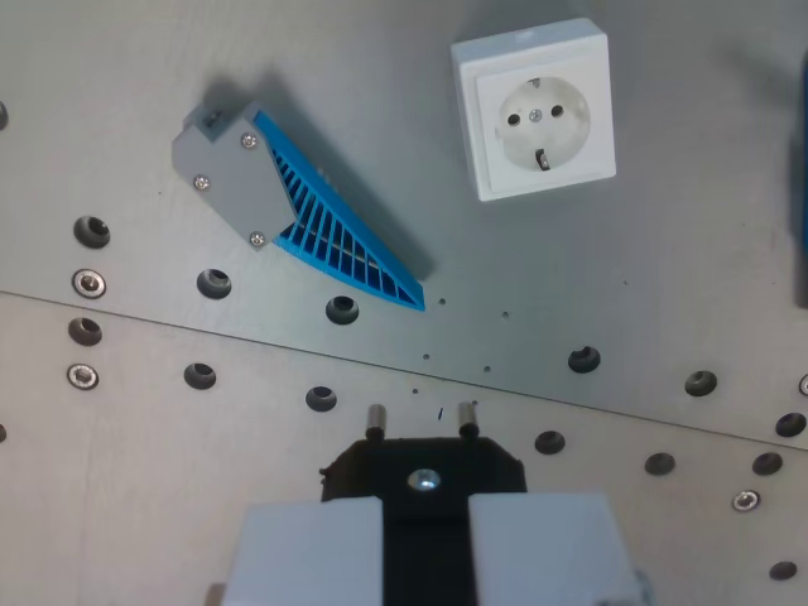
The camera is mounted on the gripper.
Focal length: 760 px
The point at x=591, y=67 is 1.9 inches above the table.
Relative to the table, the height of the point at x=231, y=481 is 0.0 inches.
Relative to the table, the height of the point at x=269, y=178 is 1.6 inches.
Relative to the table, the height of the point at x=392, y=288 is 1.0 inches.
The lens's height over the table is 14.8 inches.
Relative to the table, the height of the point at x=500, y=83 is 2.0 inches.
